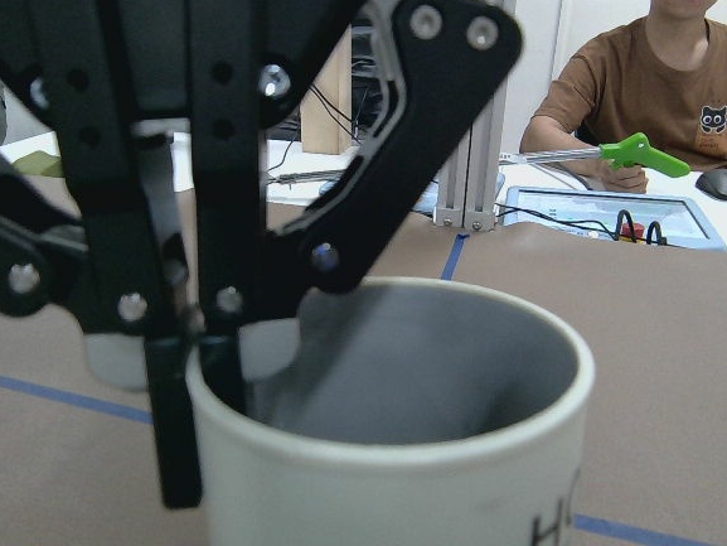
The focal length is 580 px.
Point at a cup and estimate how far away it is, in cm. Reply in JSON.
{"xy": [416, 420], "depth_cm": 16.7}
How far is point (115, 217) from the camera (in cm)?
10.5
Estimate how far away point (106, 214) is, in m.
0.105
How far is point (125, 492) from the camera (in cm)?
32.4
